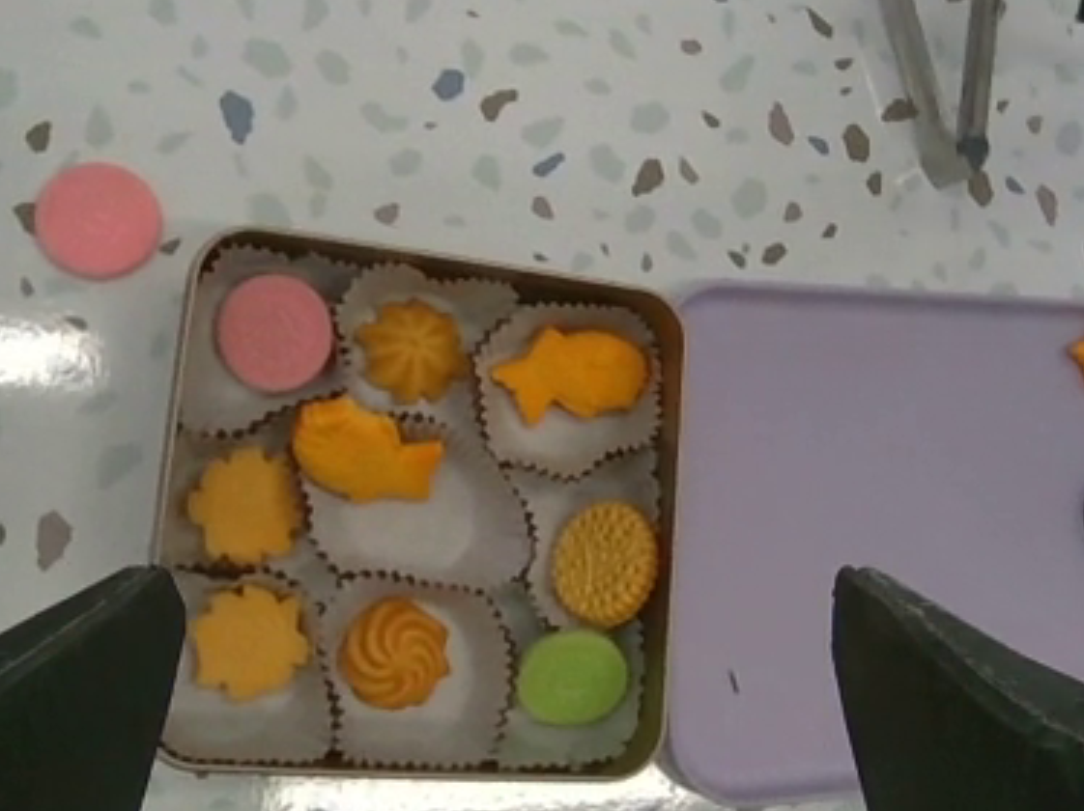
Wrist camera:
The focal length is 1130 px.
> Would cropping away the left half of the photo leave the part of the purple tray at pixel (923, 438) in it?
yes
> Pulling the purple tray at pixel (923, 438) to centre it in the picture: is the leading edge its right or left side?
left
